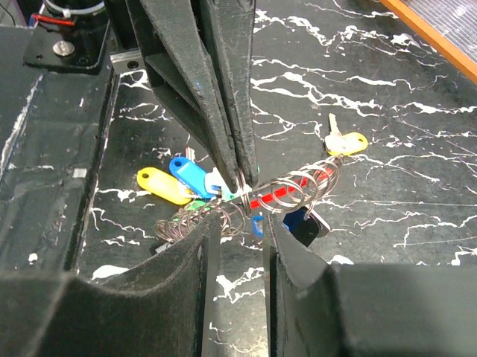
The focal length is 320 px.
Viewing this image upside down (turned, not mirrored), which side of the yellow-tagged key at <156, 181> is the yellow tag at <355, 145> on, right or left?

Left.

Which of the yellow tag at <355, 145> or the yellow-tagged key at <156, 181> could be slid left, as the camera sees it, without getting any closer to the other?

The yellow-tagged key.

